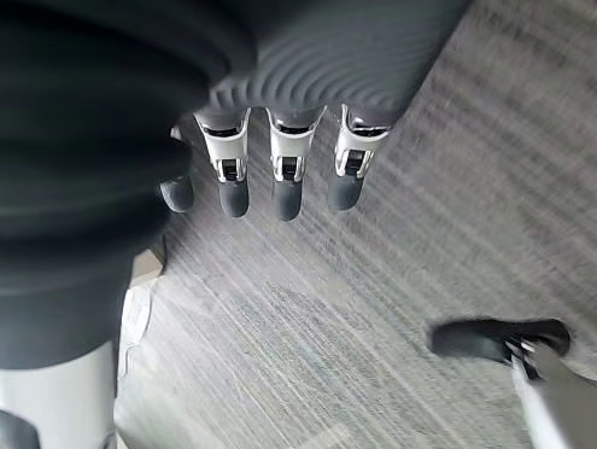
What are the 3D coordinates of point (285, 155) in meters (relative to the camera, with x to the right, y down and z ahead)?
(-0.007, -0.032, 0.182)

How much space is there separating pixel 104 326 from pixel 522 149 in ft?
1.955

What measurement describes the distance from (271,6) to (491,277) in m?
0.629

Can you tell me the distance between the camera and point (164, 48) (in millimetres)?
54

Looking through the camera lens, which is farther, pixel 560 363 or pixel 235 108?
pixel 560 363

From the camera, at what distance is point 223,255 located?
98.0 cm

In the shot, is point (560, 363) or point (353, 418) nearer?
point (560, 363)

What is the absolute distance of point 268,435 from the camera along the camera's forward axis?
1.082 meters

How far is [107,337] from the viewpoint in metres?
0.066

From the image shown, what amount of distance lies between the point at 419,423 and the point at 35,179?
862 mm

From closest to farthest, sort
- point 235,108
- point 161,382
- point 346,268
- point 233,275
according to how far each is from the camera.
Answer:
point 235,108
point 346,268
point 233,275
point 161,382

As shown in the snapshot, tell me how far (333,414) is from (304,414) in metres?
0.101

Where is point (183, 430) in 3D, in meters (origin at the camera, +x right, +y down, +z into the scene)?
(-0.463, 0.838, 1.430)

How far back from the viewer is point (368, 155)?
17.3 cm

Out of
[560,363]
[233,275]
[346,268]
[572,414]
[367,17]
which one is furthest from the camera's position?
[233,275]

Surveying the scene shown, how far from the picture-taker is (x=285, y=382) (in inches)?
38.08

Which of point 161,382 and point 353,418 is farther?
point 161,382

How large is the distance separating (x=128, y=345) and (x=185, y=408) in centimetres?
39.1

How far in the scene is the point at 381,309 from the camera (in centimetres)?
73.8

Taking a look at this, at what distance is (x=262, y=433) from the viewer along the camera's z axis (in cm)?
109.8

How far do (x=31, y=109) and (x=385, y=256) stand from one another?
2.273 ft

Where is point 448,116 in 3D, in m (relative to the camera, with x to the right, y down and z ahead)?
(0.210, -0.151, 0.593)

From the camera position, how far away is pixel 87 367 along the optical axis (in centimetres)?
6.3
